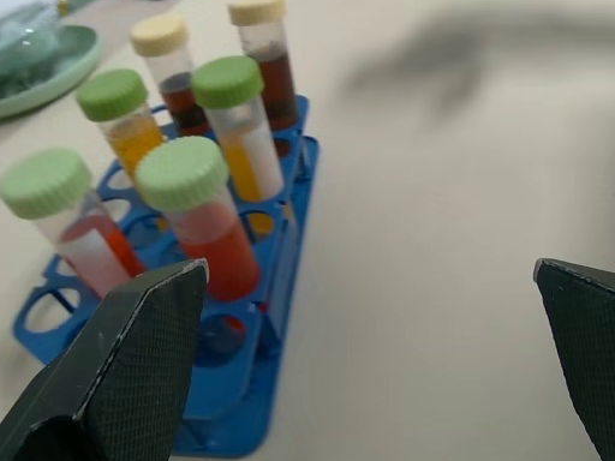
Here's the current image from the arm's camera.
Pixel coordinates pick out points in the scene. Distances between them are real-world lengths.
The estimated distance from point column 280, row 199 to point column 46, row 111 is 38.3 cm.
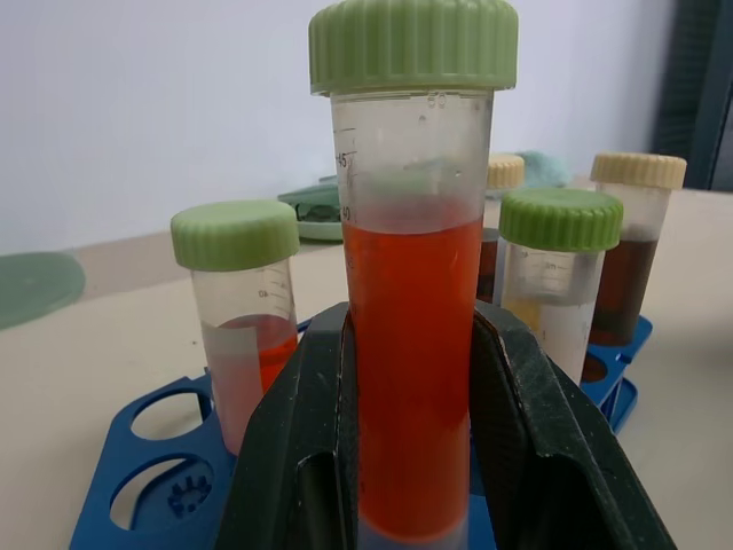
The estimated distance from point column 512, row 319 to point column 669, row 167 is 13.6 cm.
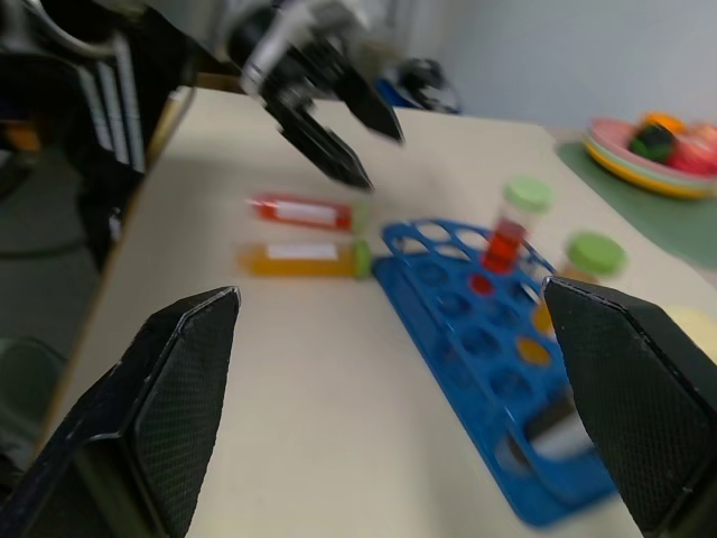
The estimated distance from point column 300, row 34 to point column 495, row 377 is 25.4 cm.
